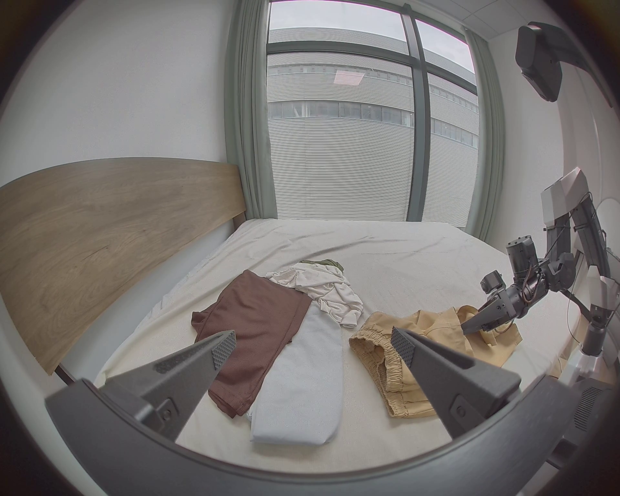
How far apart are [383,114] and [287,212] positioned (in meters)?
1.27

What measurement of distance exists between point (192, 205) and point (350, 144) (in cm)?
130.3

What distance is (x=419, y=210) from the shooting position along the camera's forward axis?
55.54 inches

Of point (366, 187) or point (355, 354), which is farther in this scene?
point (366, 187)

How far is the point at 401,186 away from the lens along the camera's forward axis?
144.5 cm

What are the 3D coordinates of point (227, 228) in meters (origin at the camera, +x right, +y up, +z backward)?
(-0.622, 0.148, -1.197)

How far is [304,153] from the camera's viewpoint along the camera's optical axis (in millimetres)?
1324

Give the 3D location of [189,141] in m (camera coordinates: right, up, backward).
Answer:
(-0.648, 0.572, -0.685)

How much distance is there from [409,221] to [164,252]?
6.208ft

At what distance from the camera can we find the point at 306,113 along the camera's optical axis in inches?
46.71

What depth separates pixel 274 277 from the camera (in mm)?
546

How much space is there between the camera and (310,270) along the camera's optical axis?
0.58m

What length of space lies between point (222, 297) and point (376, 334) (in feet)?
1.23

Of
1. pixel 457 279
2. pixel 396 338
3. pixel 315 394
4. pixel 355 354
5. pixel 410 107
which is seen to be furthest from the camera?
pixel 410 107

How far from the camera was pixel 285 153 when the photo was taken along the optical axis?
1316mm

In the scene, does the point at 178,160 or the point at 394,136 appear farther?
the point at 394,136

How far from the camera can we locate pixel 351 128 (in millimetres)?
1238

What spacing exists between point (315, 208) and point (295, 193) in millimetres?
227

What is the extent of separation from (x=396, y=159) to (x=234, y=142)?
1.42 metres

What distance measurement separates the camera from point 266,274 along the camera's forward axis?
569 millimetres

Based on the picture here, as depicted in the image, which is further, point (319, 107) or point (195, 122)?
point (319, 107)

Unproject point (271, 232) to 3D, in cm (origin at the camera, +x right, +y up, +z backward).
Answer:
(-25.0, 10.5, -107.8)

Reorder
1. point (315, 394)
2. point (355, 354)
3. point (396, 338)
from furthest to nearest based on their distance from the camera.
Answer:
point (355, 354) → point (315, 394) → point (396, 338)
